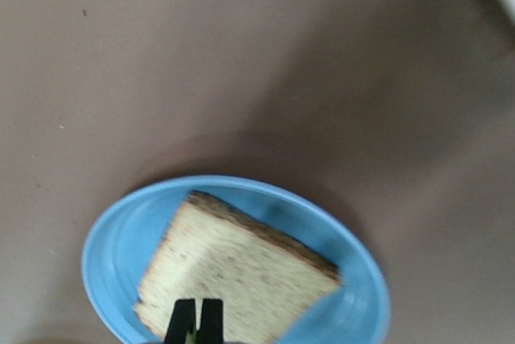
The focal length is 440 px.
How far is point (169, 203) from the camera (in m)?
0.27
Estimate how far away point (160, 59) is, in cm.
23.0
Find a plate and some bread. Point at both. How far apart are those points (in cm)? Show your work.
Plate: at (339, 332), depth ≈ 29.2 cm
Bread: at (217, 252), depth ≈ 26.2 cm
Difference in the image plane ≈ 10.0 cm
Depth difference = 29.2 - 26.2 = 3.0 cm
Distance = √(difference in the image plane² + depth difference²) = √(10.0² + 3.0²) = 10.4 cm
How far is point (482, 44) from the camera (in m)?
0.19
